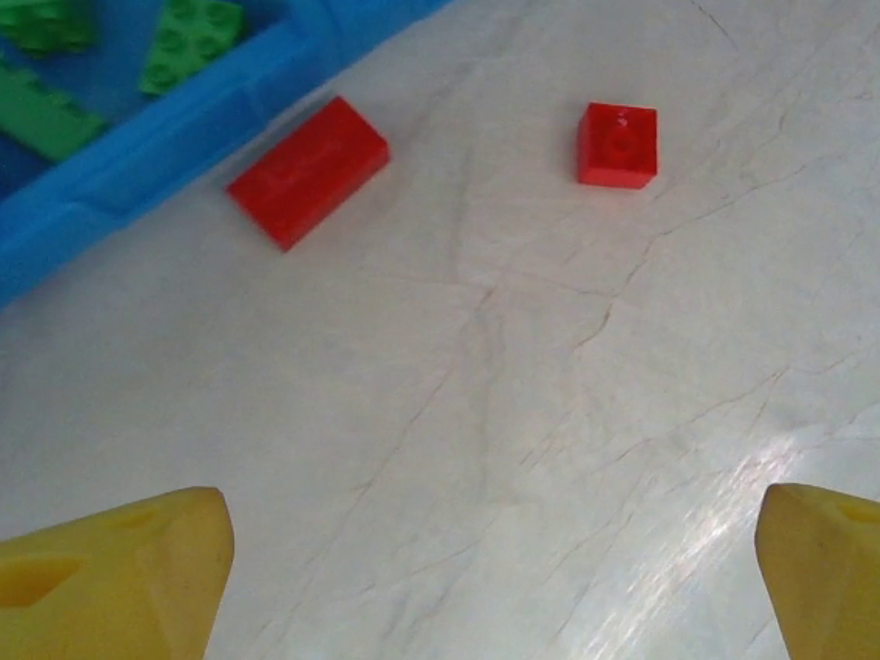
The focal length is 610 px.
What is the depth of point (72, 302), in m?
0.251
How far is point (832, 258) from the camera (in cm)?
29.5
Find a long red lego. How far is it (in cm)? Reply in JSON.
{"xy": [309, 171], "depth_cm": 25.5}
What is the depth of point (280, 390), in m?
0.255
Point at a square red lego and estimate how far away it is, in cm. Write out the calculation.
Pixel: (618, 146)
Opposite edges: (616, 186), (621, 104)
Apparent size = sqrt((621 - 616)^2 + (186 - 104)^2) = 82 px
True size ≈ 3.6 cm
Distance from the camera = focal length * true size / apparent size = 610 * 3.6 / 82 = 26.8 cm
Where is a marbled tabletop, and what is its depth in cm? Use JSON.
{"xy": [652, 381], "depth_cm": 27.4}
